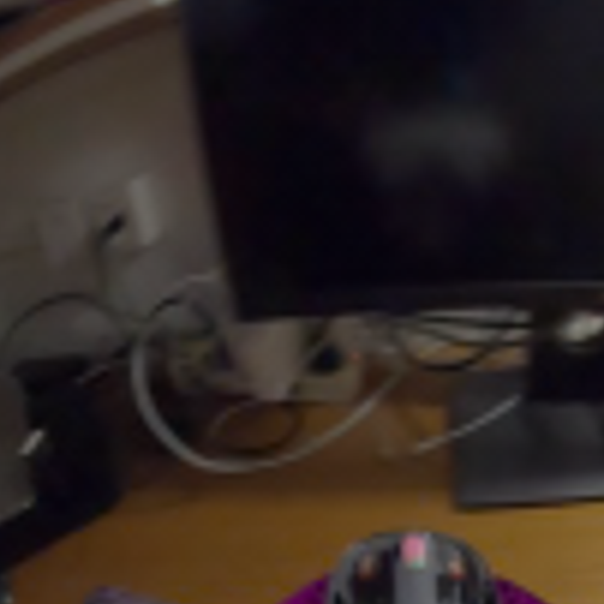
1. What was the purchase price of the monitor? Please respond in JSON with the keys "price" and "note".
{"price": null, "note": "The purchase price cannot be determined from the photo."}
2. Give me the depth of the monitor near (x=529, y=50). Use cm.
26.8 centimeters
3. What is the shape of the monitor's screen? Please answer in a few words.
Rectangular, partly out of frame.
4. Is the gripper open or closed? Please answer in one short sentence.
It cannot be determined, as no gripper fingers are clearly visible in the photo.
